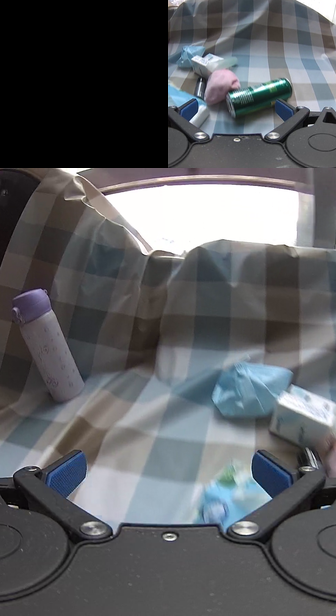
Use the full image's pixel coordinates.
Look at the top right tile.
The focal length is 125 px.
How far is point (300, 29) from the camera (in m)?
0.44
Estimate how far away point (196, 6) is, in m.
0.46
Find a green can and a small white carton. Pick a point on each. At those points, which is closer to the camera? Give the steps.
Green can: pixel (259, 97), depth ≈ 23.8 cm
Small white carton: pixel (204, 63), depth ≈ 32.5 cm
Depths: 23.8 < 32.5
Closer: green can
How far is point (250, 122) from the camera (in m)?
0.24
